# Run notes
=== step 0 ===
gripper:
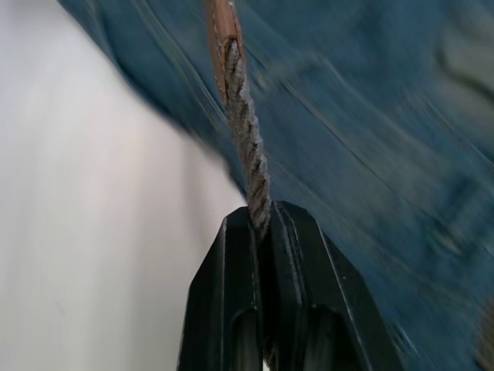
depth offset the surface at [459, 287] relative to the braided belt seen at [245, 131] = 123 mm
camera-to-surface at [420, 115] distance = 252 mm
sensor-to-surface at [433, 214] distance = 220 mm
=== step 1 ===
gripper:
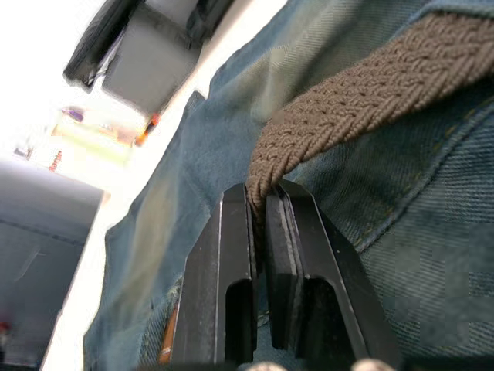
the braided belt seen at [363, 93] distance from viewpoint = 70 mm
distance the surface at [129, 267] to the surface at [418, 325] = 285 mm
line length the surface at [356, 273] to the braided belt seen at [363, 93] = 40 mm
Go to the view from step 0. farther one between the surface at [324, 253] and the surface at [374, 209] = the surface at [374, 209]
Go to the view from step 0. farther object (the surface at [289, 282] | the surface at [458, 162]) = the surface at [458, 162]
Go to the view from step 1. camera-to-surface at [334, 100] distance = 73 mm
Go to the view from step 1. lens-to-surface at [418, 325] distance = 70 mm
